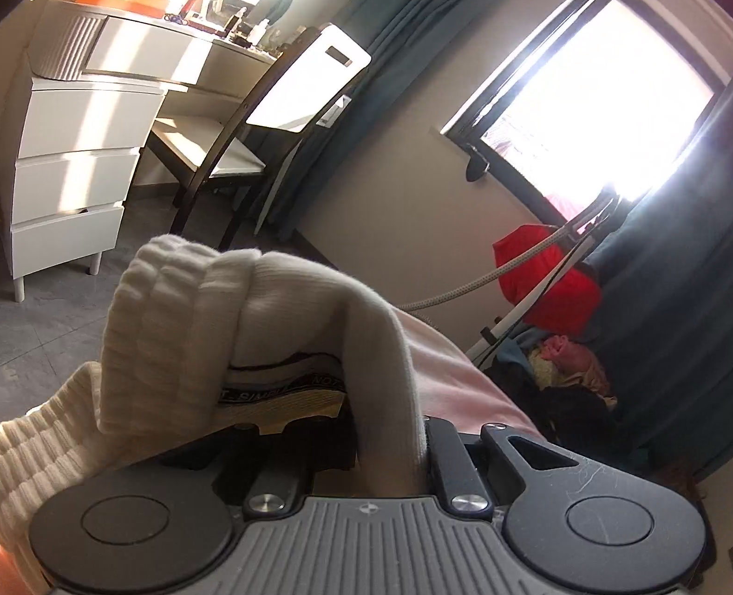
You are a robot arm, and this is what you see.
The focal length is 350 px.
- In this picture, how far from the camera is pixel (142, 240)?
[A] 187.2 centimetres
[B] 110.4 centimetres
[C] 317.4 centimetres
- [B] 110.4 centimetres
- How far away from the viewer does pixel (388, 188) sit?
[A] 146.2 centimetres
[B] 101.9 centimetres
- [A] 146.2 centimetres
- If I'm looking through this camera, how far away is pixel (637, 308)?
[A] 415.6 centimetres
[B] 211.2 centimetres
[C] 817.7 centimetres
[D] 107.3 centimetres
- [D] 107.3 centimetres
